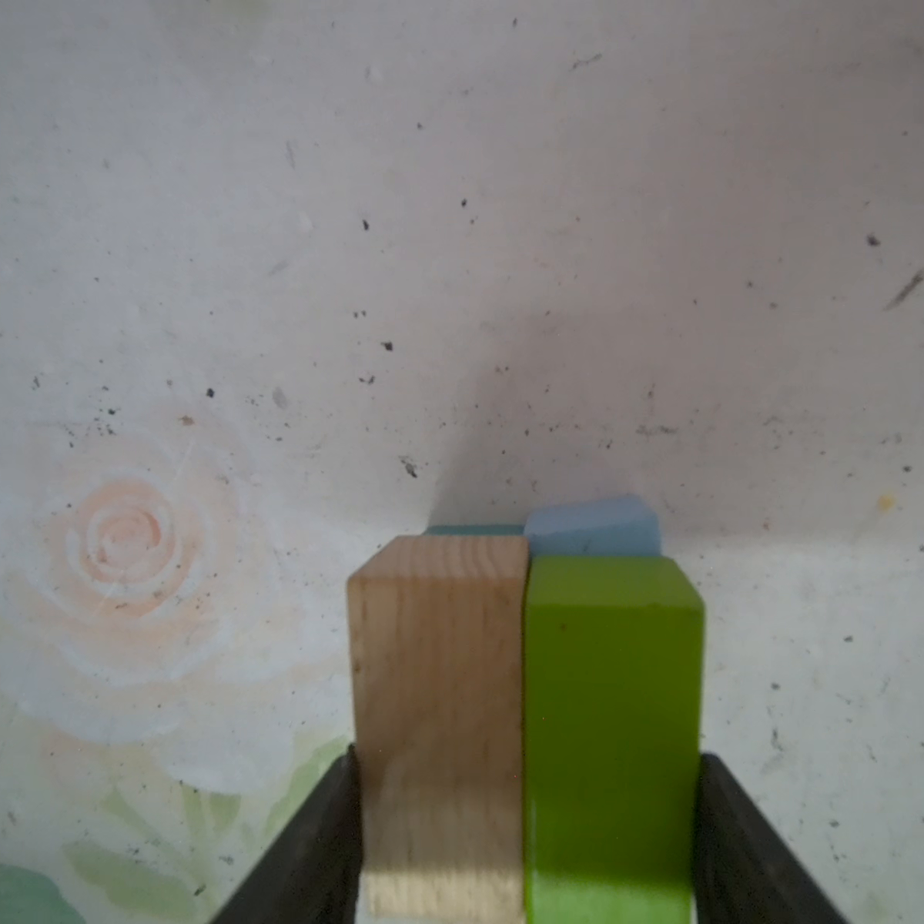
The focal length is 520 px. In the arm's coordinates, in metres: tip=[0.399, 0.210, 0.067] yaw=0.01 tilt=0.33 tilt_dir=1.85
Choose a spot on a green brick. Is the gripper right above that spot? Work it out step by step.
Green brick: at (612, 614)
Spot straight below the gripper: (523, 783)
Error right in the image: about 0.014 m
Error up in the image: about 0.033 m
Image right, in the arm's axes = (cos(yaw), sin(yaw)) = (cos(0.01), sin(0.01)) = (1.000, 0.010)
Image up, in the arm's axes = (-sin(yaw), cos(yaw)) = (-0.010, 1.000)
Move = error right * image right + error up * image up = 0.014 * (1.000, 0.010) + 0.033 * (-0.010, 1.000) = (0.014, 0.033) m
Goal = tip + move = (0.399, 0.210) + (0.014, 0.033) = (0.413, 0.243) m
Distance to move = sqrt(0.014^2 + 0.033^2) = 0.036 m
Lined up (within 0.02 m)? 0.036 >= 0.02, so no
